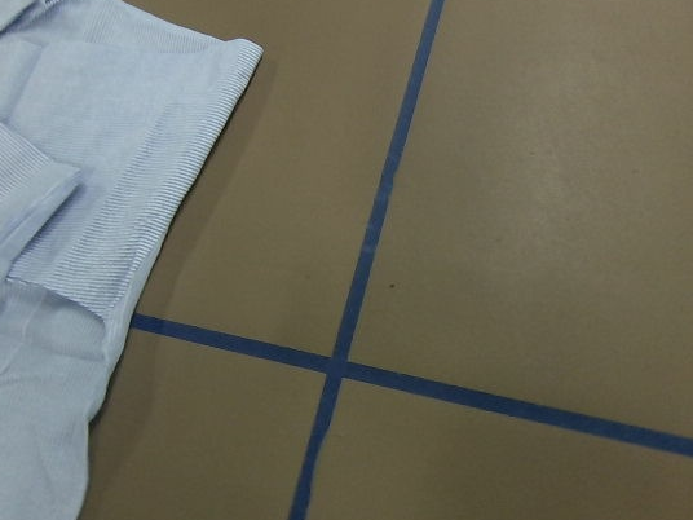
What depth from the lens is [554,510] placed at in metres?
0.31

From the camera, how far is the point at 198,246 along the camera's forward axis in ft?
1.32

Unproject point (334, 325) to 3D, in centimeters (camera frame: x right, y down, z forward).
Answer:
(-0.7, 4.0, 36.7)

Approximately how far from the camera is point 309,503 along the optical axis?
0.33 meters

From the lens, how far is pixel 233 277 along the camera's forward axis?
15.30 inches

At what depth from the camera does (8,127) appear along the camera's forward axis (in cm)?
45.8

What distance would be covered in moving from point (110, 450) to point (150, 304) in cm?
9.0

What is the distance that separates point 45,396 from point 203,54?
0.26 meters

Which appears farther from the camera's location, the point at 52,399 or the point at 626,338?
the point at 52,399

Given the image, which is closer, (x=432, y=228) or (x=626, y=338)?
(x=626, y=338)

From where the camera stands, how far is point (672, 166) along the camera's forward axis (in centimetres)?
37.0

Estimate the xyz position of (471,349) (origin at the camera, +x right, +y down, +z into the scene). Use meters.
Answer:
(0.073, 0.053, 0.348)

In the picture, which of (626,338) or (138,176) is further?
(138,176)

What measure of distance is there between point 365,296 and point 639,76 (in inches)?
9.45

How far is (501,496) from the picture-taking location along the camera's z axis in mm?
318

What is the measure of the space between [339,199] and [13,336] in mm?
227

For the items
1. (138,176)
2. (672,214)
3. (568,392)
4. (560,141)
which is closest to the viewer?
(568,392)

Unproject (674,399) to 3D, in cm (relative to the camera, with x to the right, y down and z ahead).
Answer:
(18.1, 7.7, 32.2)

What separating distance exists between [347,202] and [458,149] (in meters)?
0.08

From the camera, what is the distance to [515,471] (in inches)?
12.65

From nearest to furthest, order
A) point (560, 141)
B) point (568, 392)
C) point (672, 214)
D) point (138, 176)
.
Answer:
point (568, 392) < point (672, 214) < point (560, 141) < point (138, 176)

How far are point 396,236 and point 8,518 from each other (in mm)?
281

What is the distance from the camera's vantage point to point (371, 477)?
1.089 ft
